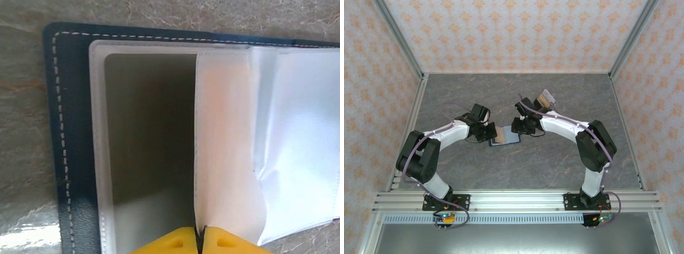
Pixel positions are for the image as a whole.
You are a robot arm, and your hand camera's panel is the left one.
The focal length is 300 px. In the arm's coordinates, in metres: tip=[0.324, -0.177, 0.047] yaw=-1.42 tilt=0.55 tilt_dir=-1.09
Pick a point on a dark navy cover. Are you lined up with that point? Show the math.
Dark navy cover: pixel (73, 149)
Going straight down, the gripper lands at: (161, 203)
Offset right in the picture ~ -0.029 m
Offset up in the picture ~ 0.027 m
Picture right, in the arm's axes = (cos(yaw), sin(yaw)) = (cos(-1.42), sin(-1.42)) = (0.150, -0.989)
Picture up, in the arm's axes = (-sin(yaw), cos(yaw)) = (0.989, 0.150)
Move = offset right * picture right + offset up * picture up = -0.029 * (0.150, -0.989) + 0.027 * (0.989, 0.150) = (0.022, 0.033) m
Target = tip + move = (0.324, -0.177) + (0.022, 0.033) = (0.346, -0.144) m
Length of the move = sqrt(0.022**2 + 0.033**2) = 0.040 m
Lined up (within 0.02 m)? 0.040 >= 0.02, so no
